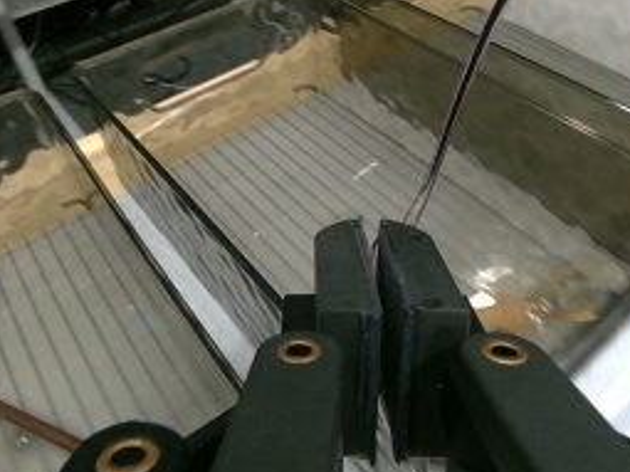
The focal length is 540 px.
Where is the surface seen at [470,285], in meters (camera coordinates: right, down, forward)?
(0.077, 0.025, 0.266)

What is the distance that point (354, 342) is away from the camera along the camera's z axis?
0.078 m

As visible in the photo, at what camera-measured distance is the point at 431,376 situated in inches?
3.11

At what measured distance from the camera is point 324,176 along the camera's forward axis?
1.056 feet

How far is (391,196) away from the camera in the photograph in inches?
12.18

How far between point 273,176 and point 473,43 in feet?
0.440

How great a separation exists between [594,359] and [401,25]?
204 mm

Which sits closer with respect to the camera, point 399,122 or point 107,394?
point 107,394

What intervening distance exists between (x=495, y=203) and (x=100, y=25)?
5.979ft

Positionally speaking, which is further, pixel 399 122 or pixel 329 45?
pixel 329 45

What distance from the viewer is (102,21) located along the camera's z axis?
1803 millimetres

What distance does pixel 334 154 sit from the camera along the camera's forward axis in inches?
13.18

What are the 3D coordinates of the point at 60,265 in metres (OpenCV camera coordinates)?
(-0.135, 0.016, 0.287)

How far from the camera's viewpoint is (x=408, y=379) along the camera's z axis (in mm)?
80

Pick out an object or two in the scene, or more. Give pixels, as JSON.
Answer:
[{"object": "thin dark chopstick", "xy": [478, 53]}]

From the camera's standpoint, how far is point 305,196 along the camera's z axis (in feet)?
1.024

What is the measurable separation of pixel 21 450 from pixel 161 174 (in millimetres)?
129

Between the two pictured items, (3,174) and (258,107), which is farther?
(258,107)
